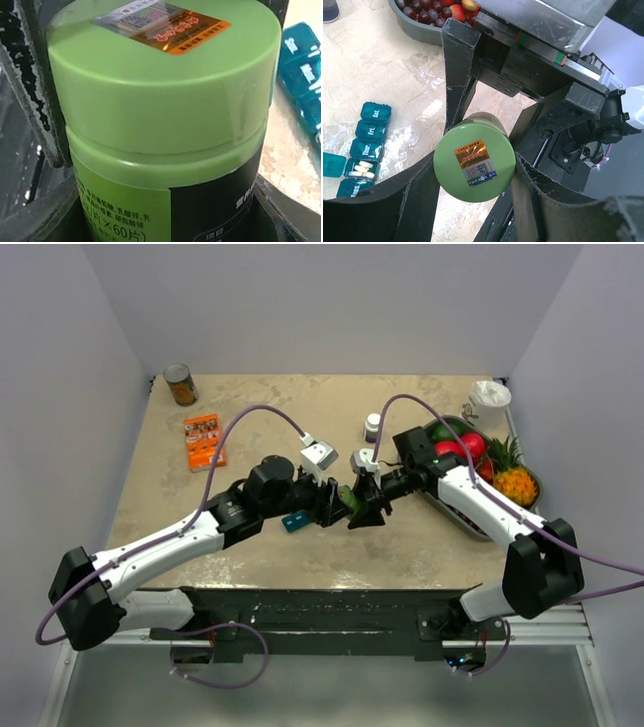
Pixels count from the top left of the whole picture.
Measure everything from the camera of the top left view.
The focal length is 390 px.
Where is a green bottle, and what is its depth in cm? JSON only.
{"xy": [160, 129], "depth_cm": 7.0}
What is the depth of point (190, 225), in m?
0.088
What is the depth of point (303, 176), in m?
0.294
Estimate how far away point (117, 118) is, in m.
0.070
